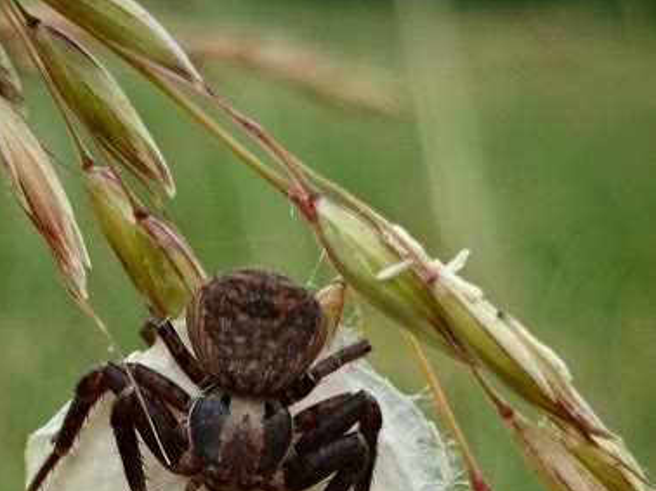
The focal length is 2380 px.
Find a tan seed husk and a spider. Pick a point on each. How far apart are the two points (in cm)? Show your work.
Tan seed husk: at (28, 177), depth ≈ 7.5 cm
Spider: at (238, 410), depth ≈ 8.1 cm
Gap across the image ≈ 1.0 cm
Depth gap = 8.1 − 7.5 = 0.6 cm
Straight-line distance = √(gap across the image² + depth gap²) = √(1.0² + 0.6²) = 1.2 cm
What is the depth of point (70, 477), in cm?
8.0
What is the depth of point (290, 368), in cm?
8.0
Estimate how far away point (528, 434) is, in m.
0.08
